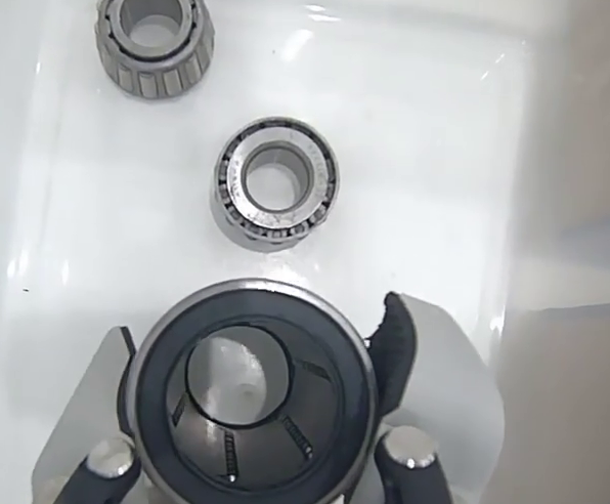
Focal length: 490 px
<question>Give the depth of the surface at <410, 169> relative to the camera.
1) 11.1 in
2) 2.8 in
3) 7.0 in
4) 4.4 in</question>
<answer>3</answer>
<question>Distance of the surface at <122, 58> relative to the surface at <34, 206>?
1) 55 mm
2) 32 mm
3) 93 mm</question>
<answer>1</answer>
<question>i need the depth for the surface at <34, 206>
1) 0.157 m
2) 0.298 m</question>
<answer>1</answer>
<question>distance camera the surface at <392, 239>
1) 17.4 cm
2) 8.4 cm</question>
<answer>1</answer>
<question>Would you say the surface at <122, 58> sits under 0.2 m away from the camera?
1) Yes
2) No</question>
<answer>1</answer>
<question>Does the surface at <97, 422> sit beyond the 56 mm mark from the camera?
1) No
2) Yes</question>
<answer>2</answer>
